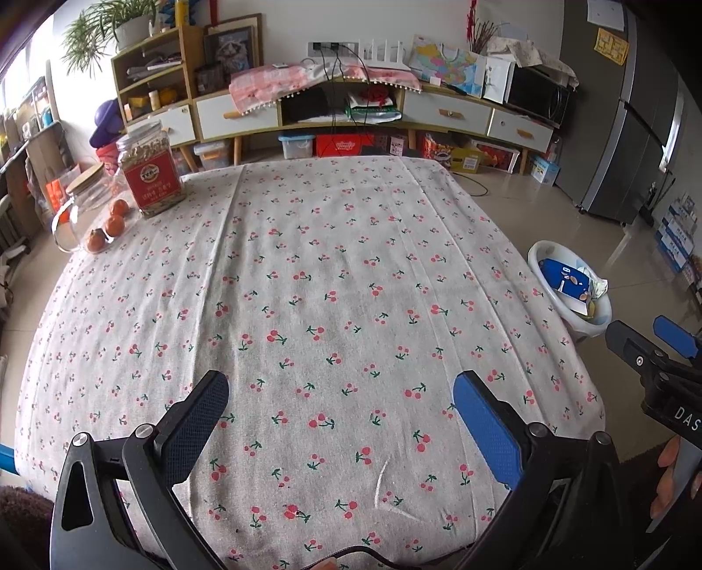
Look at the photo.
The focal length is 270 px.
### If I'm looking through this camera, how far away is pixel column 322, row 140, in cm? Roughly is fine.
113 cm

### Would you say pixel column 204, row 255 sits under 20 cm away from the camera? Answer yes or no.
no

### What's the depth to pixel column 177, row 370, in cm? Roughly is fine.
20 cm

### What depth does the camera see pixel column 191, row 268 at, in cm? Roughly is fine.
28 cm

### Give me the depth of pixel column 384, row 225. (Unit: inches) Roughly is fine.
13 in

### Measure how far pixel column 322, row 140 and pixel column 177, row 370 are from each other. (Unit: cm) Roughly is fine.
123 cm

